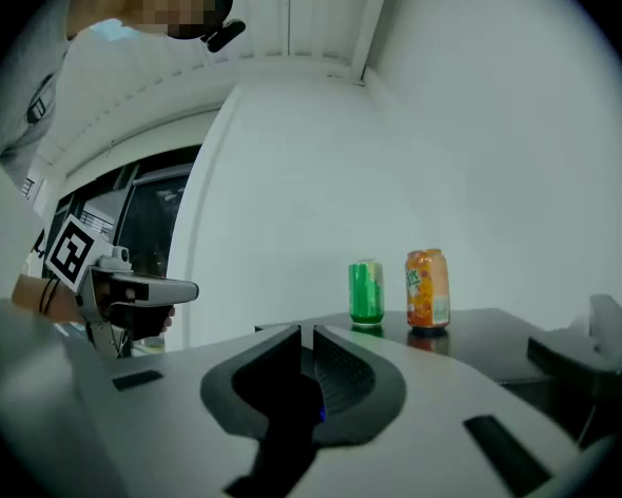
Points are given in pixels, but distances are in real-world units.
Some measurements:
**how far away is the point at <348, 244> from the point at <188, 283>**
Close to 19.8 inches.

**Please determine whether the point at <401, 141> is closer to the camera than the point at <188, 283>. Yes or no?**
No.

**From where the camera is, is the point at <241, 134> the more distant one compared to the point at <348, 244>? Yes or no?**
Yes.

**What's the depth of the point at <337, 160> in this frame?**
It's roughly 26.5 inches from the lens.

